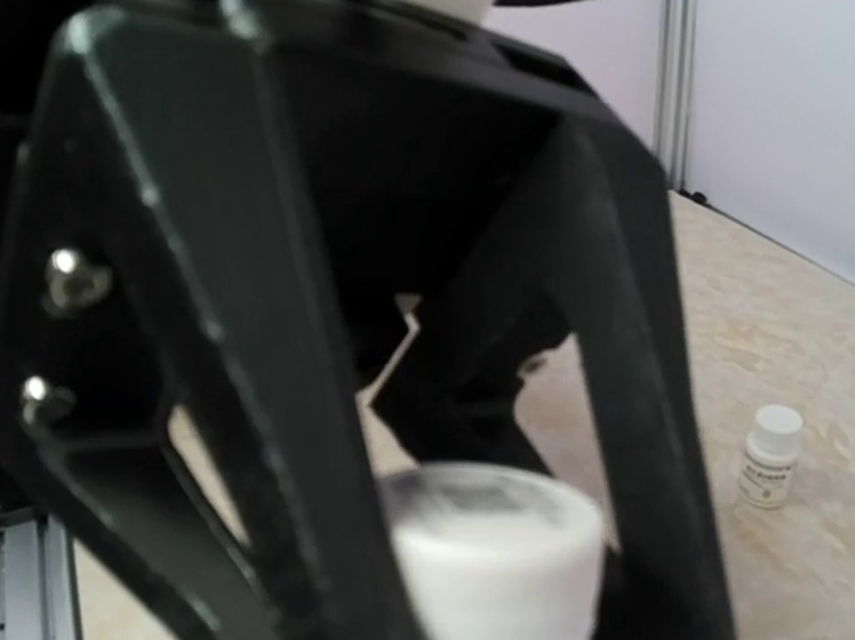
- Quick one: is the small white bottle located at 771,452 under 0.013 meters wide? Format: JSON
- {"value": false}
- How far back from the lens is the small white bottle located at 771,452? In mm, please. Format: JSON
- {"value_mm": 453}
